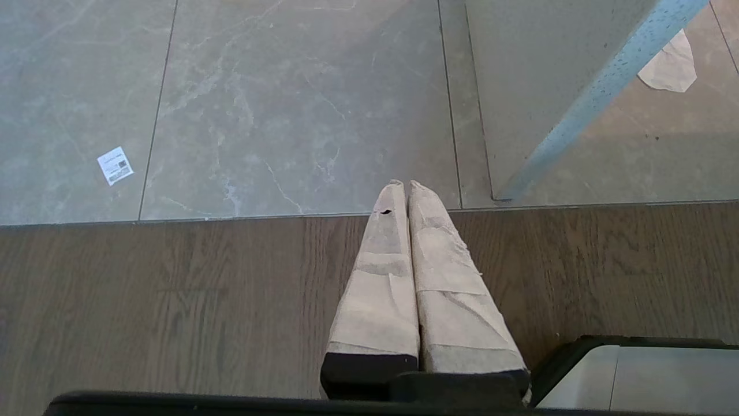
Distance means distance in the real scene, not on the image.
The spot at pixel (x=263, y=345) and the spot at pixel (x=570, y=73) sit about 0.60 meters from each other.
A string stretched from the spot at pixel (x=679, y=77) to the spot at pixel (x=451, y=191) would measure 0.56 meters.
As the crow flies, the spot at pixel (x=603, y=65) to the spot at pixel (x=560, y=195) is 0.41 meters.
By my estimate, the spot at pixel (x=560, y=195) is 0.72 meters from the camera.
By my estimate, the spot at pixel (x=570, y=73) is 0.42 meters from the camera.
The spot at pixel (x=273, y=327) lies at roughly 0.66 meters from the camera.
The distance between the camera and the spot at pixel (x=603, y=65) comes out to 0.35 meters.
